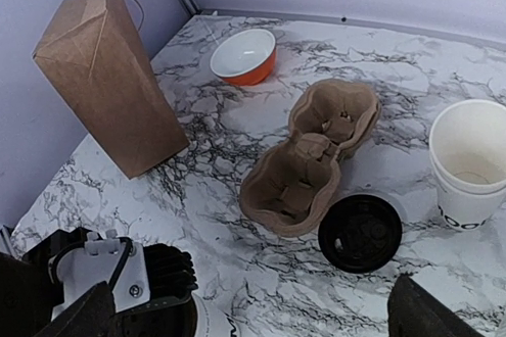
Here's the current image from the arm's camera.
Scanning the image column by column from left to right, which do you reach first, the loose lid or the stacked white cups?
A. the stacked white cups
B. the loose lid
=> B
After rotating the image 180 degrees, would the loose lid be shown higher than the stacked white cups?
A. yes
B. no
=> A
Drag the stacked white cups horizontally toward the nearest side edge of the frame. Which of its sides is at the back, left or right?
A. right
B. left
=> B
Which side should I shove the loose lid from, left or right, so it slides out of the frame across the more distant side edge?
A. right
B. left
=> A
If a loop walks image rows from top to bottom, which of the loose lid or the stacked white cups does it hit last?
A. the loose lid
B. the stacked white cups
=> A
